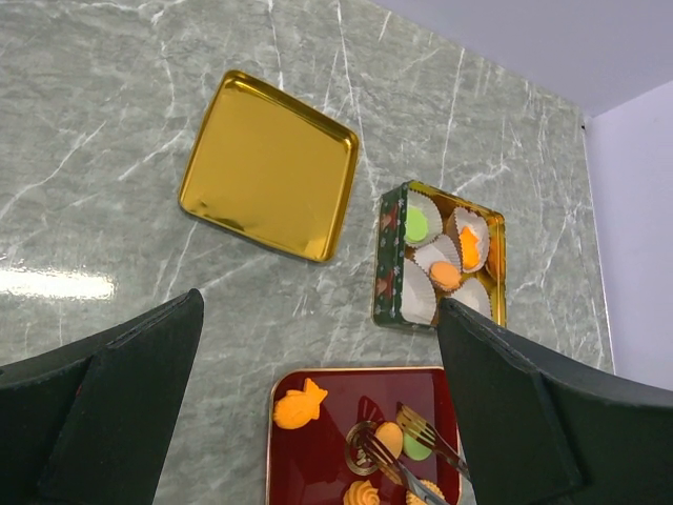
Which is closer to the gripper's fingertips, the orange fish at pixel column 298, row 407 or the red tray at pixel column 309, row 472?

The orange fish

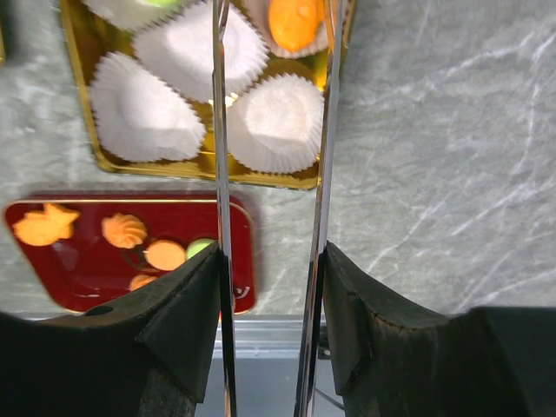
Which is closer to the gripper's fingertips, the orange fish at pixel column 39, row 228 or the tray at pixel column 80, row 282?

The orange fish

